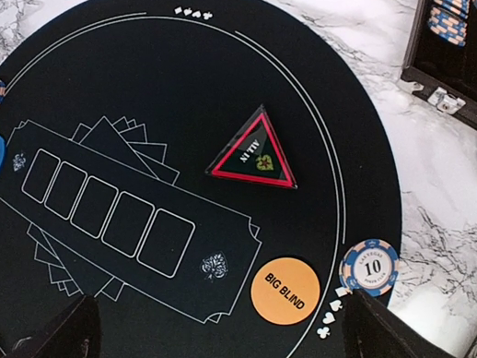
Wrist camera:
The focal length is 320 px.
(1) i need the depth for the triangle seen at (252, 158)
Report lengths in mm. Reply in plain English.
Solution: Looking through the camera, the triangle seen at (252, 158) is about 236 mm away.
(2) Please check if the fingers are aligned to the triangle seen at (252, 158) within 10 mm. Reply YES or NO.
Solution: NO
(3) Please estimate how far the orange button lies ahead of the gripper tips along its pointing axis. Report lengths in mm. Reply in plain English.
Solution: In the gripper's forward direction, the gap from the tips to the orange button measures 85 mm.
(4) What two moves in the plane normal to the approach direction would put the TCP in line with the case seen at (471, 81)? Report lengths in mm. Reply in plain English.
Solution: Getting the TCP in line with the case seen at (471, 81) takes 215 mm right and 52 mm up.
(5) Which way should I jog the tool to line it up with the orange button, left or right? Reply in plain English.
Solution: To grasp the orange button, the jaws have to slide right.
